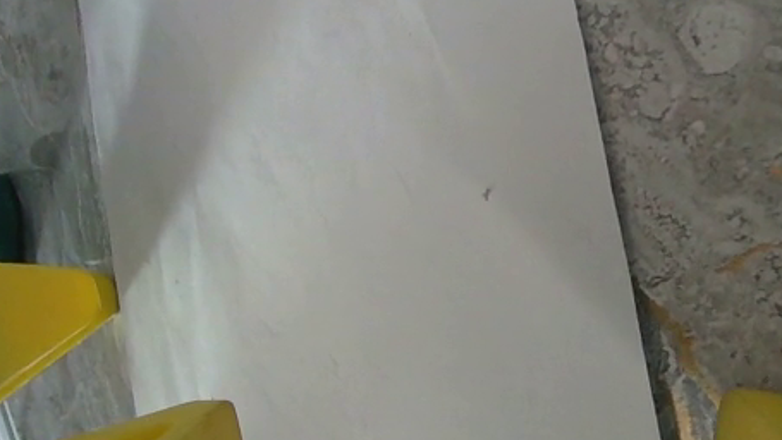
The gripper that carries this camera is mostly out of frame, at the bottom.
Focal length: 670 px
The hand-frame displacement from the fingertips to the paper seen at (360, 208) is 0.026 m left, 0.000 m up and 0.064 m forward.
